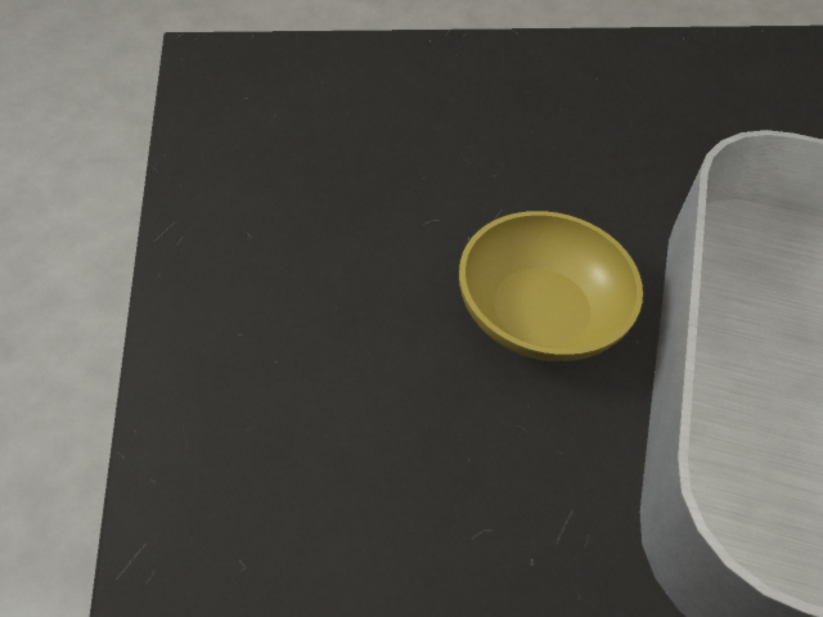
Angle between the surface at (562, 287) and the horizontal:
0°
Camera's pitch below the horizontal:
53°
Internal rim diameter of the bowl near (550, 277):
9.2 cm
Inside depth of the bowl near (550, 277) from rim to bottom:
2.5 cm
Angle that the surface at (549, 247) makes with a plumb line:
47°
